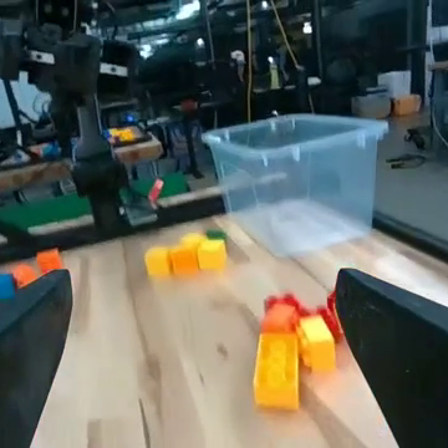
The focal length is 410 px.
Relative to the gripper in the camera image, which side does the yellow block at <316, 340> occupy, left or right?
Right.
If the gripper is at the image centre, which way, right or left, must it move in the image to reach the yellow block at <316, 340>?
Right.
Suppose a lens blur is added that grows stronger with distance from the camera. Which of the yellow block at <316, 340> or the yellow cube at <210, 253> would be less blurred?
The yellow block.
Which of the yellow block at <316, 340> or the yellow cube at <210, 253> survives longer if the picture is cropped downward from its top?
The yellow block.
